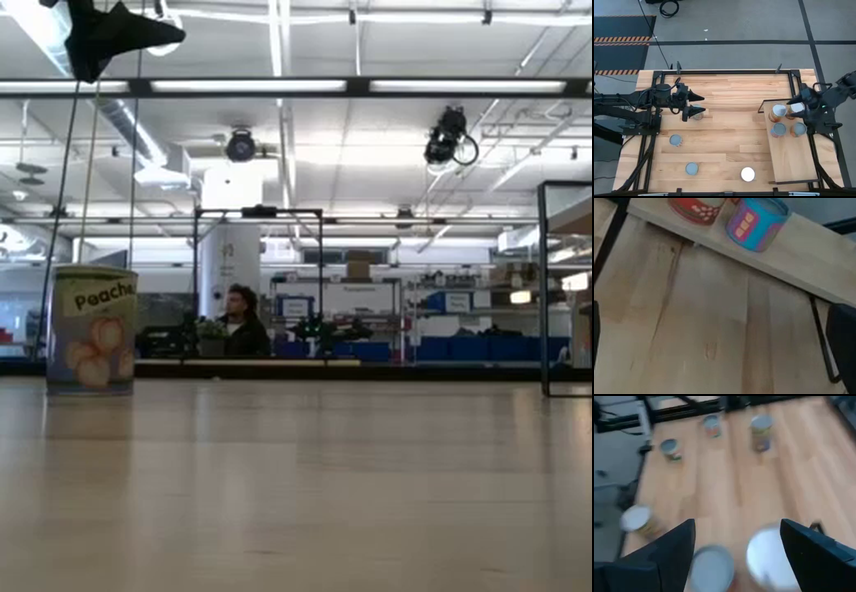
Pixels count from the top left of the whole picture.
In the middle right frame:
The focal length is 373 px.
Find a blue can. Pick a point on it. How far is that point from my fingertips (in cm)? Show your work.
Where the fingertips would meet: pixel (721, 323), depth ≈ 11.0 cm
Blue can: pixel (755, 221), depth ≈ 45.2 cm
Forward = object depth − fingertip depth = 45.2 − 11.0 = 34.2 cm
Right of the fingertips ≈ 7.3 cm
Down from the fingertips ≈ -6.4 cm
Straight-line distance = √(forward² + right² + down²) = √(34.2² + 7.3² + (-6.4)²) = 35.6 cm
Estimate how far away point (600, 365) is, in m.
0.433
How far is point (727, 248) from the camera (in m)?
0.458
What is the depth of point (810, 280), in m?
0.485
